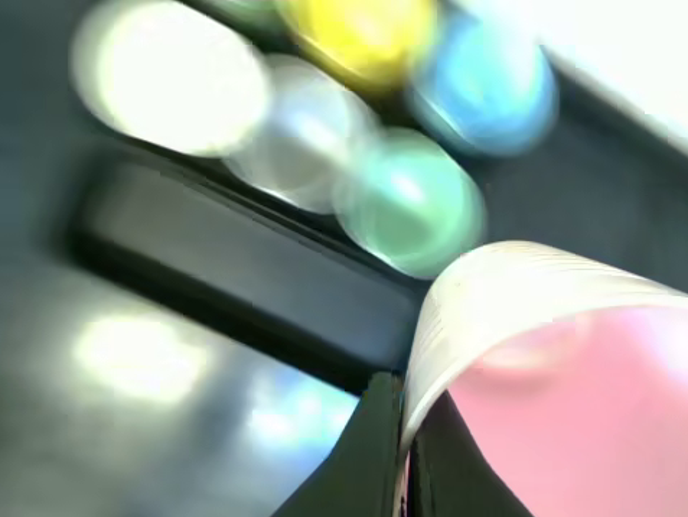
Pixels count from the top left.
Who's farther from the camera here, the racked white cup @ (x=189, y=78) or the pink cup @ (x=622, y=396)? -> the racked white cup
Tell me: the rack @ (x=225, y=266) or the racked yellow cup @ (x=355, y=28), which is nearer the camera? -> the racked yellow cup
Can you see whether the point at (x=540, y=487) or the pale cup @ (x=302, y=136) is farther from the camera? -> the pale cup @ (x=302, y=136)
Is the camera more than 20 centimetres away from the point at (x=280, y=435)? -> yes
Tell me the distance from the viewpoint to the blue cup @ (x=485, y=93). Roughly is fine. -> 30 centimetres
